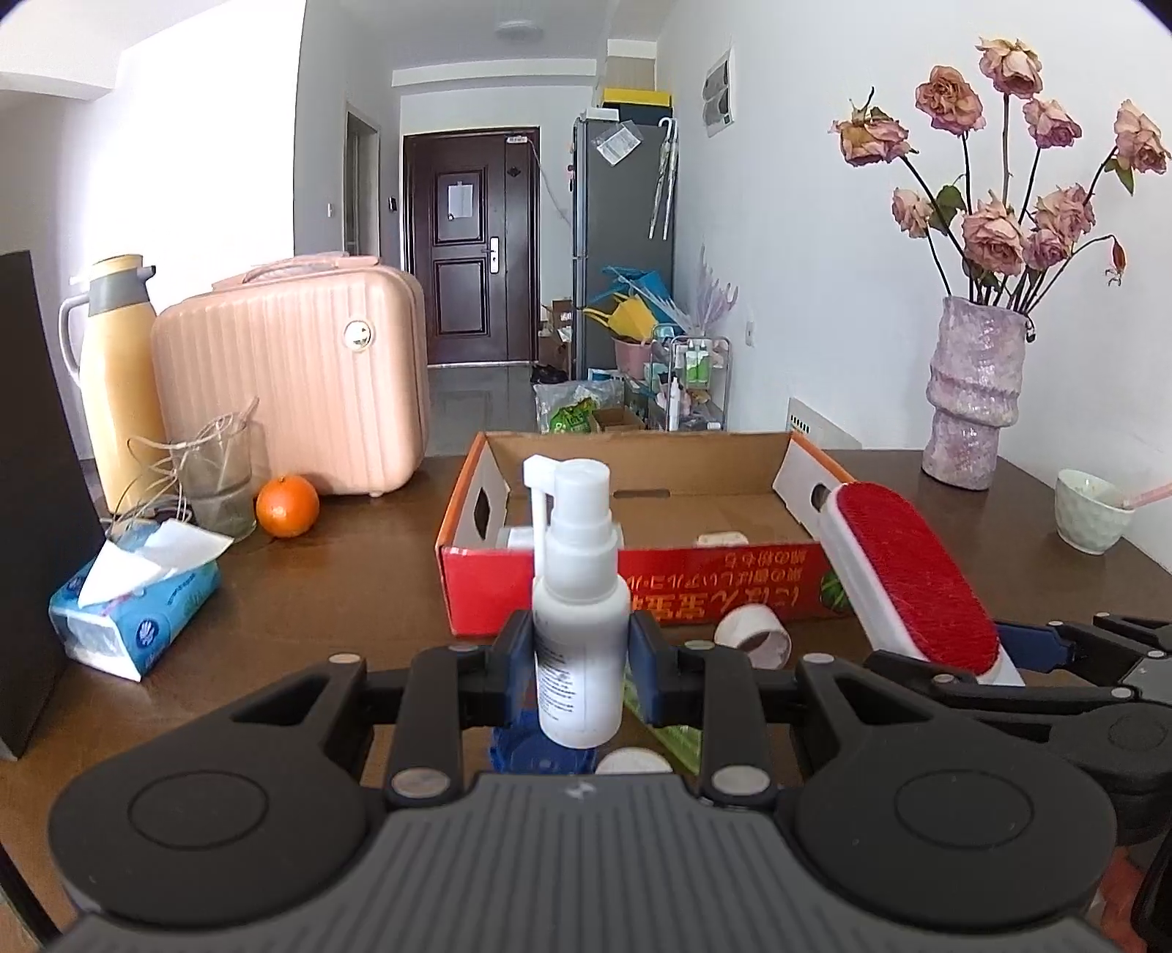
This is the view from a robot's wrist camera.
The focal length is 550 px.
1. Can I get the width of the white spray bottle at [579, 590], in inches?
Approximately 1.0 inches.
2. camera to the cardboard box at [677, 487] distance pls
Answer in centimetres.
The camera is 56.9 centimetres from the cardboard box at [677, 487].
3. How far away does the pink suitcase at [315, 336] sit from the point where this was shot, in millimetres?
Maybe 466 millimetres.
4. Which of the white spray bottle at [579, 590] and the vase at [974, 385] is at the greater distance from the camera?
The vase lies farther out.
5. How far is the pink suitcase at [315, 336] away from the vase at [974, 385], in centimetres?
Close to 73.6 centimetres.
